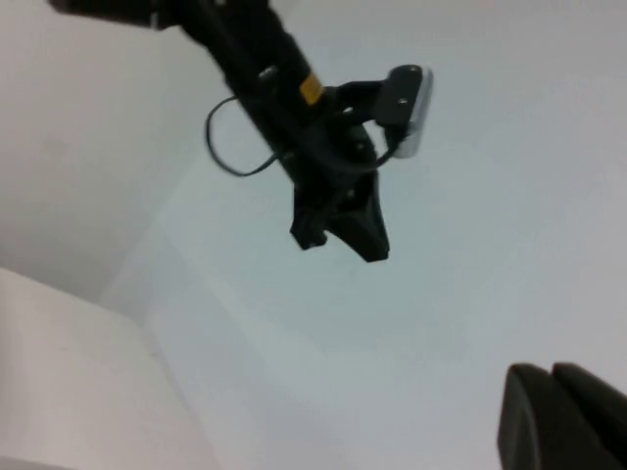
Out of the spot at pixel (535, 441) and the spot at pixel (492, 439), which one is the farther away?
It's the spot at pixel (492, 439).

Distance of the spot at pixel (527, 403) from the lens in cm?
9.6 cm or so.

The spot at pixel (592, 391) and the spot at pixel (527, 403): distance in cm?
Close to 1.2 cm.

